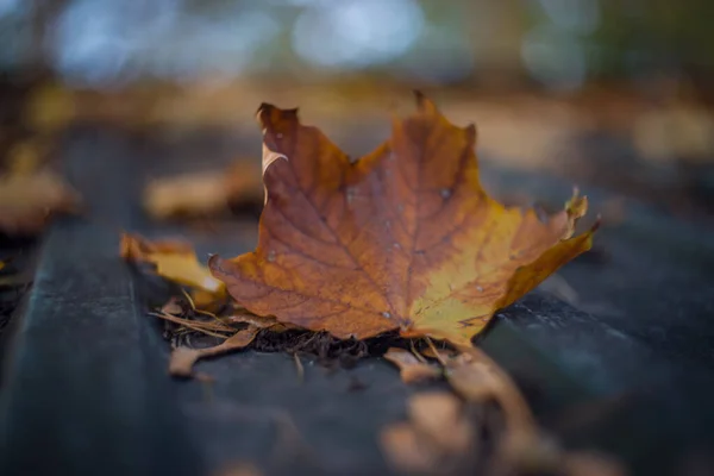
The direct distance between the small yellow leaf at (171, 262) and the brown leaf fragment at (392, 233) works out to 66 millimetres.
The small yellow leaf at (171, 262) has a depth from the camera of 249 millimetres.
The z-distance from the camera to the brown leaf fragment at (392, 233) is 231 millimetres.
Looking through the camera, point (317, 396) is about 193 millimetres away.
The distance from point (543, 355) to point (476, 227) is 42 millimetres.
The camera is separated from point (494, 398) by 184 millimetres.
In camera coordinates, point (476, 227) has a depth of 232 millimetres.
